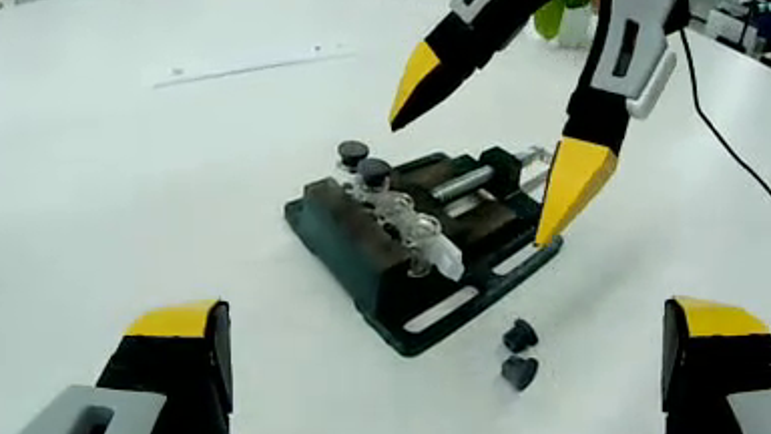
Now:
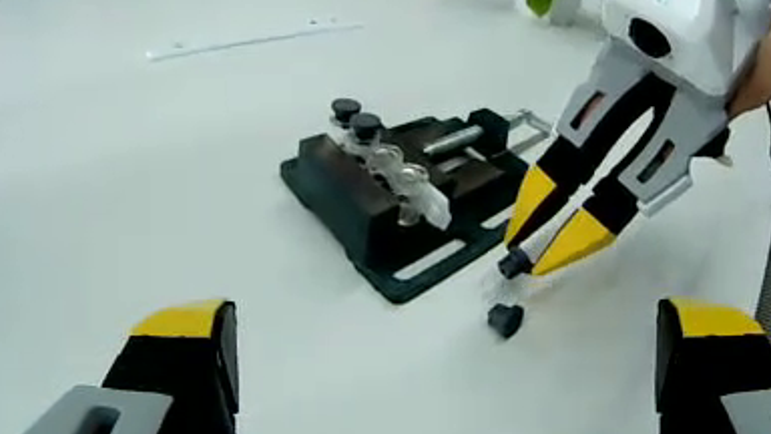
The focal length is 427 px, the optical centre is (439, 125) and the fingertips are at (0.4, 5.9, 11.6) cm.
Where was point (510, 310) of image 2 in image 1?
[526, 363]
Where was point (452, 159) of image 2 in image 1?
[463, 200]
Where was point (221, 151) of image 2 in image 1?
[223, 189]
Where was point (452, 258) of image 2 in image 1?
[464, 307]
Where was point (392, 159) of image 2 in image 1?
[403, 209]
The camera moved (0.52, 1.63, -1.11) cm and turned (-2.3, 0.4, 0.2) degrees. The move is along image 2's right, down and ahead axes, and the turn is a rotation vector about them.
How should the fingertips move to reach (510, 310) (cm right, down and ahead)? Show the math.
In image 1: (526, 363)
Lens distortion: too large to triangulate
Depth by eye ≈ 20.6 cm
Right of the camera ≈ 3.8 cm
Down from the camera ≈ 9.7 cm
Offset = (right, down, depth) - fingertips = (3.8, 9.7, 20.6) - (0.4, 5.9, 11.6) = (3.4, 3.8, 9.0) cm
Is that point where the fingertips would close? no
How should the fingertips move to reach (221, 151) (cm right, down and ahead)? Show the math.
In image 1: (223, 189)
Lens distortion: too large to triangulate
Depth by eye ≈ 29.7 cm
Right of the camera ≈ -16.7 cm
Down from the camera ≈ 2.0 cm
Offset = (right, down, depth) - fingertips = (-16.7, 2.0, 29.7) - (0.4, 5.9, 11.6) = (-17.1, -3.9, 18.1) cm
Is that point where the fingertips would close? no
